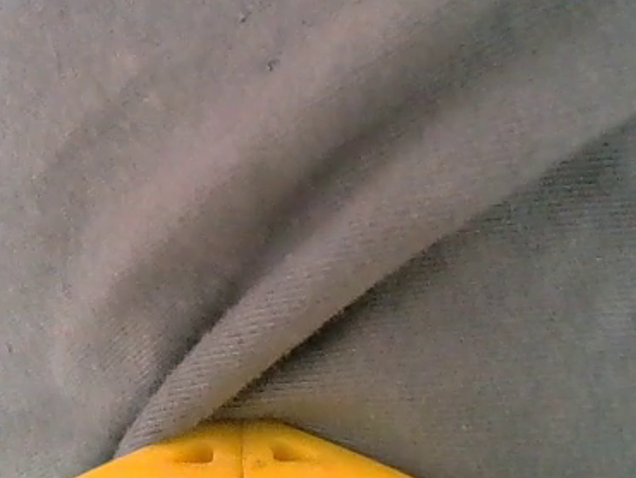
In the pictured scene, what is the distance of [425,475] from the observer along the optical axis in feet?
0.276

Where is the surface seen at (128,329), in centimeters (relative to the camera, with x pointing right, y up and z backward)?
(-2.6, -1.2, -9.0)

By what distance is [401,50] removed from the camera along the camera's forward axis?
0.246ft

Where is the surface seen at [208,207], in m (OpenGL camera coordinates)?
(-0.014, 0.004, -0.083)

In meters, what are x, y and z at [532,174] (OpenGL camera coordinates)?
(0.023, 0.007, -0.076)

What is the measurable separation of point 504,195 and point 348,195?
17 millimetres

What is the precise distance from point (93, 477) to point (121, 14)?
0.057 m

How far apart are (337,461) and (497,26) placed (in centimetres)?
5.2

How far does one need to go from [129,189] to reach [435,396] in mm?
47

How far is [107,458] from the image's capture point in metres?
0.097

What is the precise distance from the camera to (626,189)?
0.079 m

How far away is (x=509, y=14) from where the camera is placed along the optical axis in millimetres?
74

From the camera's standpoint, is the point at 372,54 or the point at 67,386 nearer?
the point at 372,54

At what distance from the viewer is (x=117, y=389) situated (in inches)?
3.62

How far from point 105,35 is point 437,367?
6.0 cm

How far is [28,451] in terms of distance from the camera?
4.06 inches

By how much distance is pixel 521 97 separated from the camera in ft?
0.246

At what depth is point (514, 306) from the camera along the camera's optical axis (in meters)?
0.081
